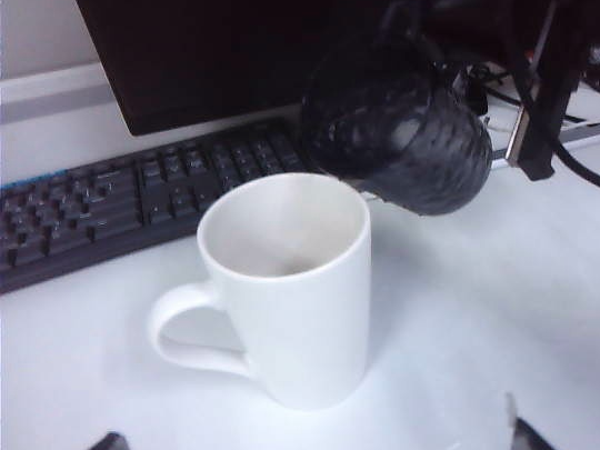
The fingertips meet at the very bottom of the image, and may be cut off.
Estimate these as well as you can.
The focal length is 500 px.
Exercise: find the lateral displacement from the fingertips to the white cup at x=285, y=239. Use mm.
Probably 38 millimeters to the left.
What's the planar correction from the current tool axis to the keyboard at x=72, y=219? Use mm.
It's 236 millimeters to the left and 109 millimeters down in the gripper's frame.
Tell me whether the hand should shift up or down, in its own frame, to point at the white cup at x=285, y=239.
You'd move down.
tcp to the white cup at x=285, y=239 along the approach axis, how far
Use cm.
The white cup at x=285, y=239 is 18.4 centimeters ahead.
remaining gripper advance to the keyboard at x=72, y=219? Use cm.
About 31.0 centimeters, forward only.
